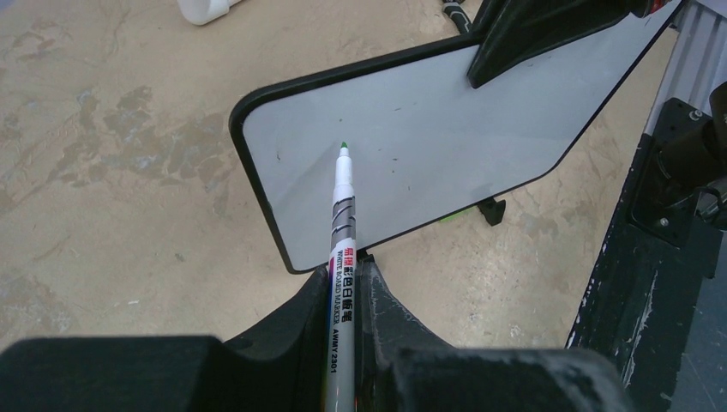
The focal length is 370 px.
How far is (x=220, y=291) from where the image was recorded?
1.121 ft

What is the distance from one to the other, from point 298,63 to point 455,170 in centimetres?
25.0

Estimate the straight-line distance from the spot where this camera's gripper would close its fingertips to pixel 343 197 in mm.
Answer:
30

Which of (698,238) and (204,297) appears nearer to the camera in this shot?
(204,297)

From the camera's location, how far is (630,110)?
18.84 inches

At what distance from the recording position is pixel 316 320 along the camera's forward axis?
0.284 ft

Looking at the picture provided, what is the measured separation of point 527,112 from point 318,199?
159mm

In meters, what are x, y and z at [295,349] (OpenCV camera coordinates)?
(-0.013, 0.025, 0.065)

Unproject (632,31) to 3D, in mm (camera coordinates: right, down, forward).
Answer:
(163, -110, 226)

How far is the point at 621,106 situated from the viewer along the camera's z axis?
0.478m

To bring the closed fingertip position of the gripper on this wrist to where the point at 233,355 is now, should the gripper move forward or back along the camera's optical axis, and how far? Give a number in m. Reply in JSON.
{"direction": "back", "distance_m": 0.111}

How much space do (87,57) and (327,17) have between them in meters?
0.271

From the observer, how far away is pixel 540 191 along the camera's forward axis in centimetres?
42.2

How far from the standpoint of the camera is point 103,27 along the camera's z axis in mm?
410

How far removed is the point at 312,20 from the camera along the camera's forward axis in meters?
0.452

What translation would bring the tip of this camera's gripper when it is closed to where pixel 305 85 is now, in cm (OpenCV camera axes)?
(-2.1, -8.0, 1.8)

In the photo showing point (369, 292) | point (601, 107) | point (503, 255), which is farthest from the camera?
point (503, 255)

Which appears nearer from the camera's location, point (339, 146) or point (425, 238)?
point (339, 146)

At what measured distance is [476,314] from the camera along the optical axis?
1.207 feet

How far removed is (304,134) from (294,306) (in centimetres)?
11.4

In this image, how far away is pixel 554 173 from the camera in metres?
0.431

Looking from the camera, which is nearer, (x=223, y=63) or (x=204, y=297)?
(x=204, y=297)

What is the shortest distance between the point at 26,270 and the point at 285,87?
1.089 ft

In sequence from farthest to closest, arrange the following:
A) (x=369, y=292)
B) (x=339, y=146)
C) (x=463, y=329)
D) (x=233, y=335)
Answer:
(x=463, y=329) → (x=233, y=335) → (x=339, y=146) → (x=369, y=292)

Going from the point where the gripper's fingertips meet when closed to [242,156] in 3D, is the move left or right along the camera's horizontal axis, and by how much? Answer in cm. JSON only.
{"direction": "left", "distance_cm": 5.6}

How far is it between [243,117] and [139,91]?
12.13 inches

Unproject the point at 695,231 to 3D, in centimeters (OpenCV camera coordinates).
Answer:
(38.0, 2.6, 42.4)
